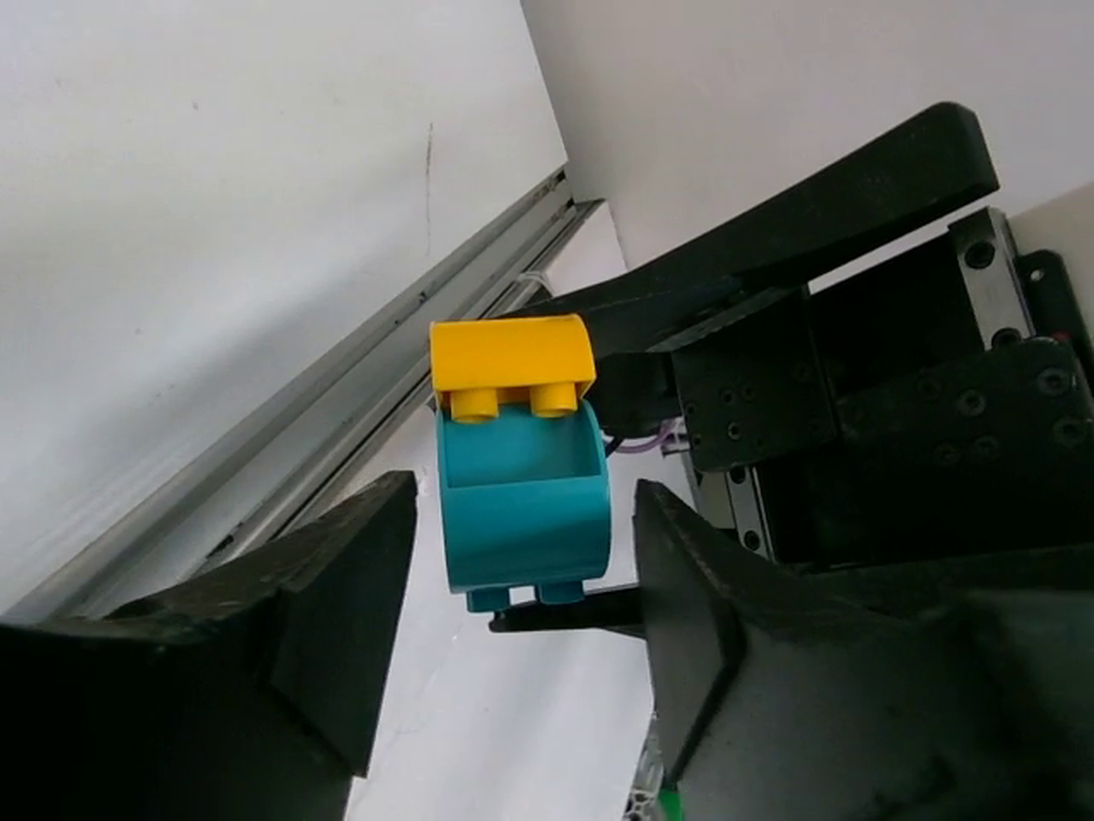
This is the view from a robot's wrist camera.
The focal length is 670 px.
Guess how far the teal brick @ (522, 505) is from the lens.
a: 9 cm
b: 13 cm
b
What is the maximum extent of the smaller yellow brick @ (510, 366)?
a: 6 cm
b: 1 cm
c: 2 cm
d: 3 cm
d
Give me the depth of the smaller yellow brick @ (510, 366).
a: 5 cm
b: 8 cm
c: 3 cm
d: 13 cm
d
